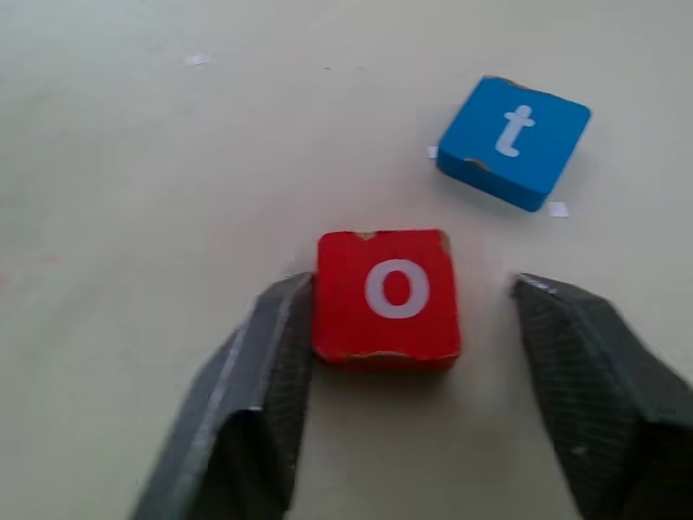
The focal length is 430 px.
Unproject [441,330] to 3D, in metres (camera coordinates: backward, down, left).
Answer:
(-0.088, 0.015, -0.021)

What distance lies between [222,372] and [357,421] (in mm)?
36

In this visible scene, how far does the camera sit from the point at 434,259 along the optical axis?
95 mm

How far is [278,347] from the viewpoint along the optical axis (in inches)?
2.78

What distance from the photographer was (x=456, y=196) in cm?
11.3

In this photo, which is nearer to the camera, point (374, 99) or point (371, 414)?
point (371, 414)

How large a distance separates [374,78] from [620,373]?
0.342 feet

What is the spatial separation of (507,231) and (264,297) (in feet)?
0.206

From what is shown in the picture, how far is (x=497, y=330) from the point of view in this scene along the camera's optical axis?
0.314 ft

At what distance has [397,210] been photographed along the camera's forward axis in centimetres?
11.2

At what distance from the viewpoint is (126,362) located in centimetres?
9.6

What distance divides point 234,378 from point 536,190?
0.081 m

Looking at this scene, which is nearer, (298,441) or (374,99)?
(298,441)

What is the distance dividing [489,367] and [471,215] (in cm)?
3.9

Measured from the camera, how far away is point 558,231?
0.348 ft

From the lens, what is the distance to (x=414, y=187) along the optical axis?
115 mm

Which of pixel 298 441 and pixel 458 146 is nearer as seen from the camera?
pixel 298 441

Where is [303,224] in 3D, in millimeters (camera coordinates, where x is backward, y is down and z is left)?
(-109, -9, 10)

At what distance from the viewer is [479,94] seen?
114mm

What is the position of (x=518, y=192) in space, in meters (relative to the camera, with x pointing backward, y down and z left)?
(-0.105, -0.017, -0.044)
